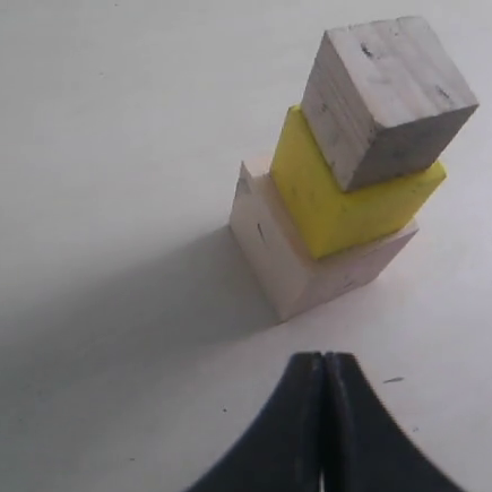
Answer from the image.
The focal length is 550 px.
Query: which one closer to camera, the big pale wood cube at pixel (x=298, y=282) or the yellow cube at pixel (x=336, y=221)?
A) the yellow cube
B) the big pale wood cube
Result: A
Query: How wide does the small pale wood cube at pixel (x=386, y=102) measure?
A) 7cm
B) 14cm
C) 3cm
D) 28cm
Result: A
